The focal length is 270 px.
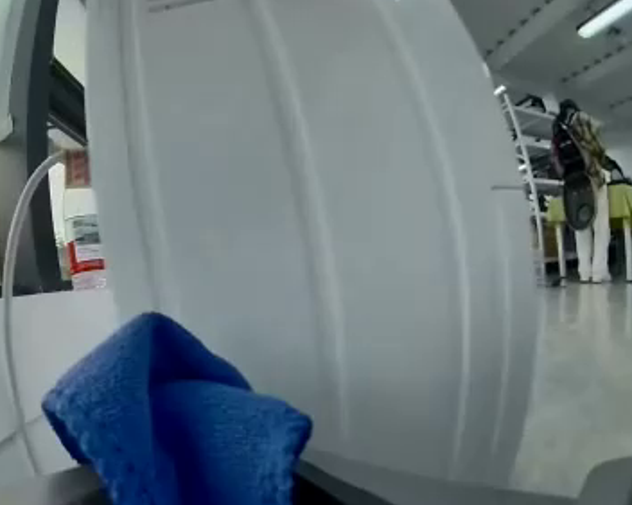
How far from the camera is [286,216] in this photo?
0.133 m

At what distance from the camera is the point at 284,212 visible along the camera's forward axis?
0.133 metres

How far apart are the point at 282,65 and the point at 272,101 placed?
0.026m

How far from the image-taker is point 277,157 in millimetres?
136

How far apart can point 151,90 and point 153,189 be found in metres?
0.057

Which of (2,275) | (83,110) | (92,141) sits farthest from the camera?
(83,110)

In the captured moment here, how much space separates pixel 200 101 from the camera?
132 mm

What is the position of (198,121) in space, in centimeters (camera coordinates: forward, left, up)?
(13.1, 5.7, 7.1)

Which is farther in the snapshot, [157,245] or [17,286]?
[17,286]

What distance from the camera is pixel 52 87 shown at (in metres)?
0.511

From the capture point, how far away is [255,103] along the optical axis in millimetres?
138

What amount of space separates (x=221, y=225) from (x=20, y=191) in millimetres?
588

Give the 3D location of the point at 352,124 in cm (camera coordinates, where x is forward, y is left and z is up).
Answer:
(14.5, -2.1, 6.6)

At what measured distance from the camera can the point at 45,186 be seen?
400 mm

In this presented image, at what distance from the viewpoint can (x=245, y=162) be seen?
133 mm

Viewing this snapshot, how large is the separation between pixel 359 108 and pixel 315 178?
49mm

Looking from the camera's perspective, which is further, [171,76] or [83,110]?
[83,110]

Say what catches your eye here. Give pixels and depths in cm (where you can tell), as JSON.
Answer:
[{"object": "dispenser", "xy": [300, 159], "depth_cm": 13.8}, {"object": "blue cloth", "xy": [193, 457]}]
